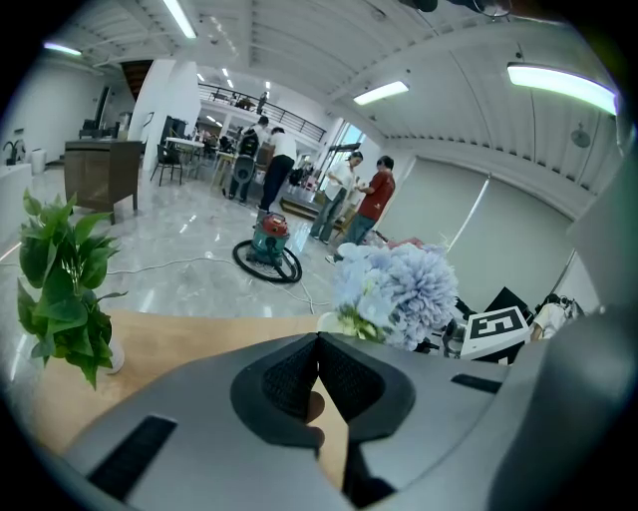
Q: Locate the red-and-green vacuum cleaner with one point. It may not be in the frame, in which case answer n/a.
A: 268,237
Q: Based on this photo, what's the distance between point 223,271 and point 421,217? Answer in a sentence.
A: Going straight from point 223,271 to point 421,217 covers 331 cm.
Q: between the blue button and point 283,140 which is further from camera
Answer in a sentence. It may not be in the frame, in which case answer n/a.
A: n/a
